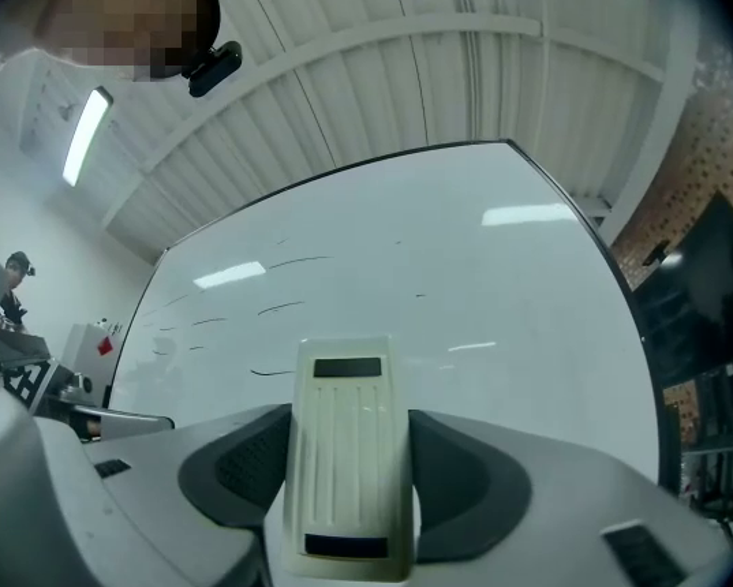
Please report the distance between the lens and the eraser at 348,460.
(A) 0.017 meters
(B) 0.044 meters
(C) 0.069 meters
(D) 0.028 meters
(C) 0.069 meters
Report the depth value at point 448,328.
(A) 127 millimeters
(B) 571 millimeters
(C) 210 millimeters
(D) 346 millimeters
(C) 210 millimeters
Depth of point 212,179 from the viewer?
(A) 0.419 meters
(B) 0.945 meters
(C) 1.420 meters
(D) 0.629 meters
(C) 1.420 meters
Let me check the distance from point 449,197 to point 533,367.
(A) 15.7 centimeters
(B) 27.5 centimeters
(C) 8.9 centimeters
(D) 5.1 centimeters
(B) 27.5 centimeters
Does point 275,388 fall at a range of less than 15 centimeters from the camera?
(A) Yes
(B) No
(B) No
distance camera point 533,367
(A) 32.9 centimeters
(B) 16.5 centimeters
(B) 16.5 centimeters
